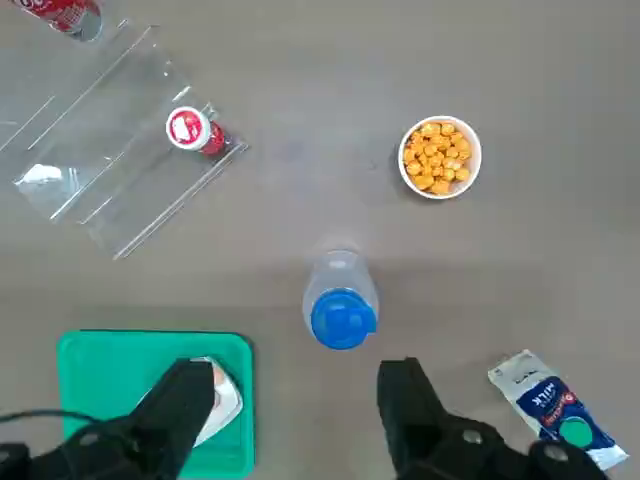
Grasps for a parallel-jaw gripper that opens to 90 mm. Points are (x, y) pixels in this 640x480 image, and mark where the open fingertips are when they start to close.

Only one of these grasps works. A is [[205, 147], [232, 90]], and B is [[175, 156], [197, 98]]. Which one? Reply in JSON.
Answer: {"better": "B", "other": "finger_hits_object"}

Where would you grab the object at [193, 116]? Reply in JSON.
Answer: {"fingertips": [[186, 156], [204, 106]]}

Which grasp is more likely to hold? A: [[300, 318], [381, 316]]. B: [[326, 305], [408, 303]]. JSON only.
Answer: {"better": "A", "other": "finger_hits_object"}

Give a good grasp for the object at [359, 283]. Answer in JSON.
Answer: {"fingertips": [[302, 312], [383, 312]]}

